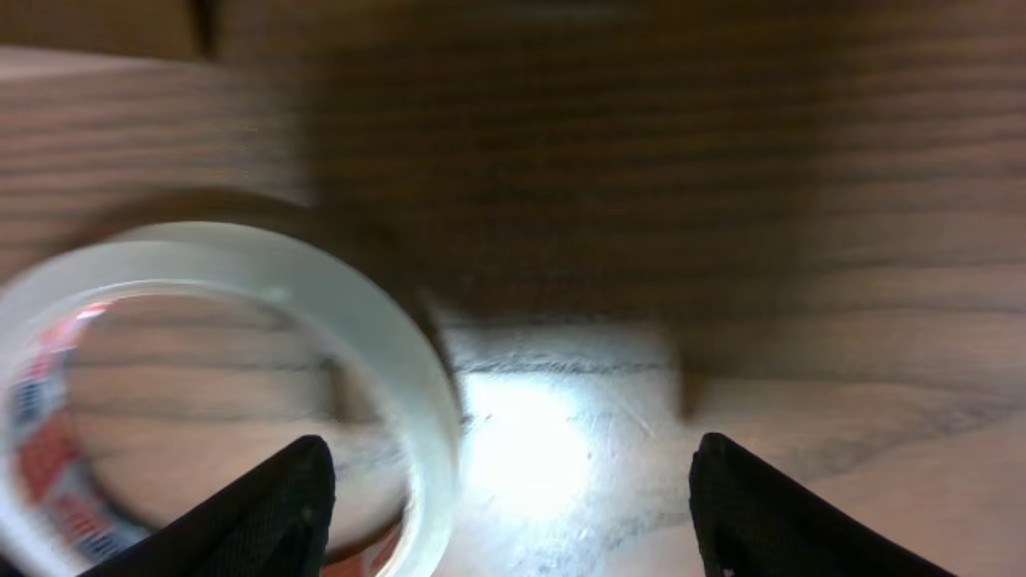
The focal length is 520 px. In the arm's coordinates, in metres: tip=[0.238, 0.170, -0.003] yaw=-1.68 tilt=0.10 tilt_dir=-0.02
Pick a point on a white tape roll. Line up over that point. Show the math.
White tape roll: at (197, 258)
Going straight down, the gripper lands at: (508, 437)
Offset right in the picture ~ -0.052 m
Offset up in the picture ~ 0.041 m
Picture right, in the arm's axes = (cos(yaw), sin(yaw)) = (cos(-1.68), sin(-1.68)) = (-0.109, -0.994)
Picture up, in the arm's axes = (-sin(yaw), cos(yaw)) = (0.994, -0.109)
Move = offset right * picture right + offset up * picture up = -0.052 * (-0.109, -0.994) + 0.041 * (0.994, -0.109) = (0.046, 0.047) m
Goal = tip + move = (0.238, 0.170) + (0.046, 0.047) = (0.284, 0.217) m
Distance to move = sqrt(0.046**2 + 0.047**2) = 0.066 m
Lined up before moving (within 0.02 m)? 0.066 >= 0.02, so no
